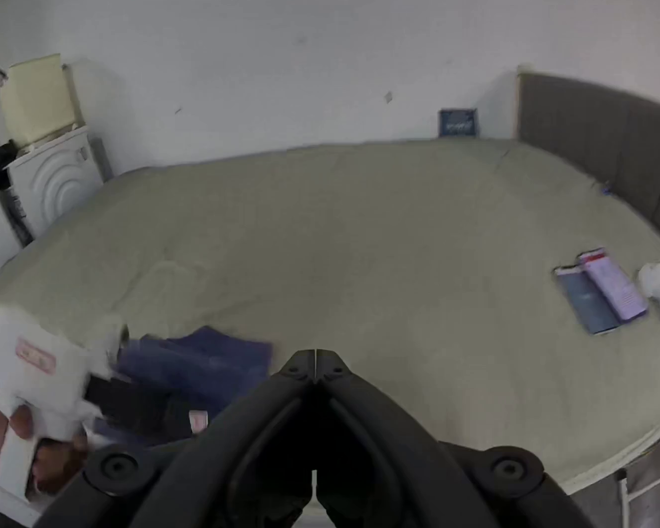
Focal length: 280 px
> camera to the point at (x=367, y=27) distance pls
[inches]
approx. 33.4 in
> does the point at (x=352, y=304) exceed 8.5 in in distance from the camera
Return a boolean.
true
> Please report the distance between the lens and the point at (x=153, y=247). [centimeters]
approx. 54.5 cm
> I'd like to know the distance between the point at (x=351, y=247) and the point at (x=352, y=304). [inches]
approx. 5.2 in
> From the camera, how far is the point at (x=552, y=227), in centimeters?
approx. 46.0 cm
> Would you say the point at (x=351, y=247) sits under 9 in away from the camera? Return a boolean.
false
